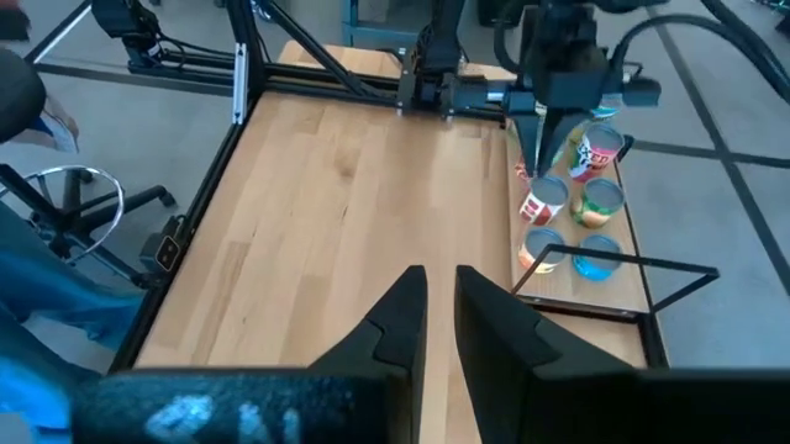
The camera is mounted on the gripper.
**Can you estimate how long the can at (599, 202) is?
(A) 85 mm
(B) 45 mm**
A

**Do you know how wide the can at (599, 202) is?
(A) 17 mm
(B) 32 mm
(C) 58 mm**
C

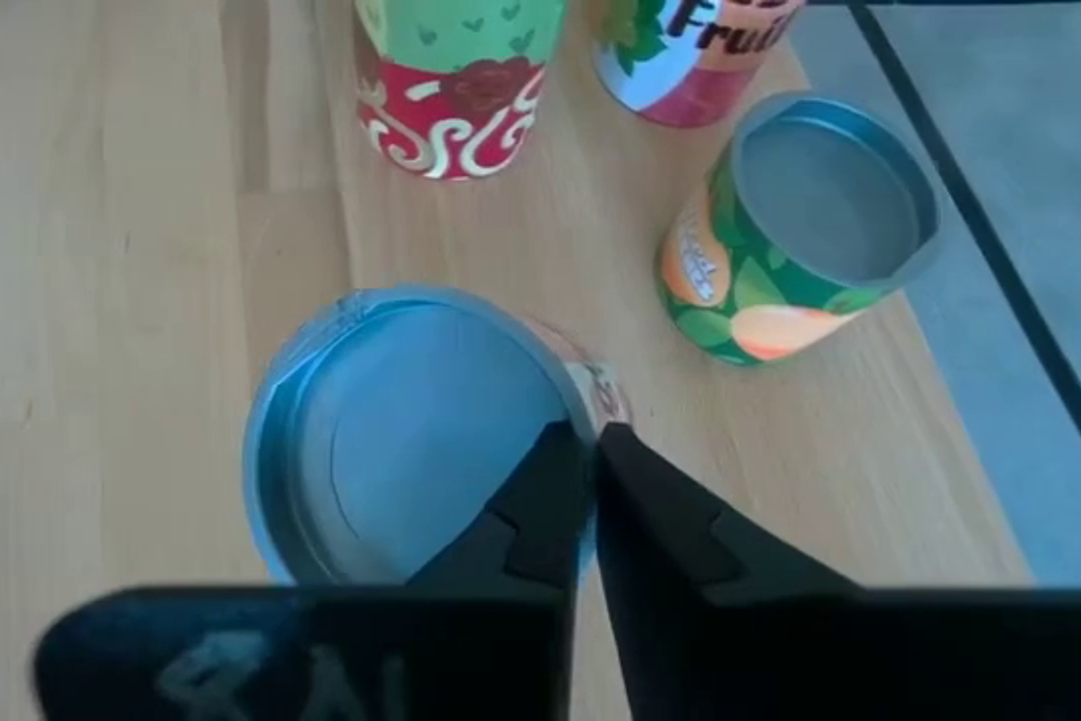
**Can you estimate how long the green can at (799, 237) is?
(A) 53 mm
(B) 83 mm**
B

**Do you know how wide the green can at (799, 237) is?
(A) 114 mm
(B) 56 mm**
B

